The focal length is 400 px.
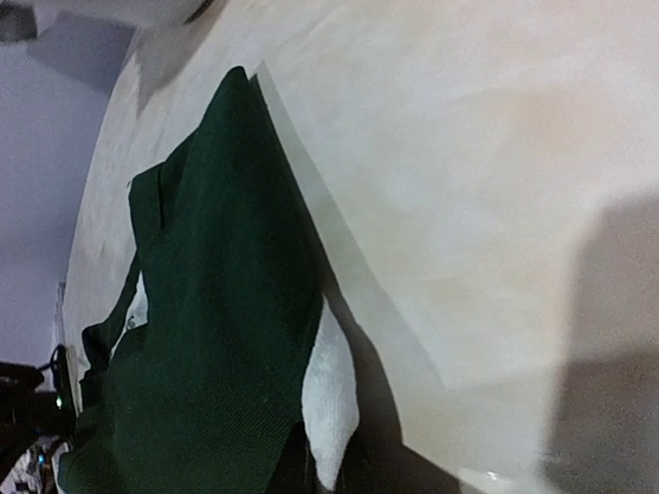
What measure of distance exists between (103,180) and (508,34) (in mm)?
371

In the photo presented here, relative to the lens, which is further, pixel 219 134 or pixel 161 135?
pixel 161 135

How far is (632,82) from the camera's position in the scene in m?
0.06

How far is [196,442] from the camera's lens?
13.5cm

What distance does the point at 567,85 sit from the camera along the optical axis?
6.6 cm

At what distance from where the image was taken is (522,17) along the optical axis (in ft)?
0.24

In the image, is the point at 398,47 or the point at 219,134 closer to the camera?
the point at 398,47

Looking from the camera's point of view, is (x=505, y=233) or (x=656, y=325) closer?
(x=656, y=325)

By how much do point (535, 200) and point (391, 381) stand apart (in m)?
0.05

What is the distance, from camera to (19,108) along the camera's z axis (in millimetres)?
374

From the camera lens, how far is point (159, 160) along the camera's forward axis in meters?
0.22

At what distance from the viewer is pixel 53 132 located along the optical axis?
16.49 inches

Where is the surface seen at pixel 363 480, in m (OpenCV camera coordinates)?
(0.007, 0.044, 0.067)

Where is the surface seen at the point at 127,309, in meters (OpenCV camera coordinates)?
(-0.124, 0.039, 0.225)

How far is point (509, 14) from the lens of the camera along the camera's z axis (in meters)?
0.07

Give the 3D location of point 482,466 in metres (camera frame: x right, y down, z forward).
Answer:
(0.032, 0.046, 0.071)

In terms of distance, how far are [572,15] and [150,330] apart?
0.672ft

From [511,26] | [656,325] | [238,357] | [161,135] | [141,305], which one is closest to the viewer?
[656,325]

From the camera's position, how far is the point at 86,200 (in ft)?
1.33

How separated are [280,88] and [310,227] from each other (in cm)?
5.6

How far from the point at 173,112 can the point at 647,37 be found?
22.6 centimetres

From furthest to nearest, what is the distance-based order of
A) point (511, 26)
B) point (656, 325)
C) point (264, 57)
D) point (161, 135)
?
point (161, 135)
point (264, 57)
point (511, 26)
point (656, 325)

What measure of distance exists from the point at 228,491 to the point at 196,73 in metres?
0.20
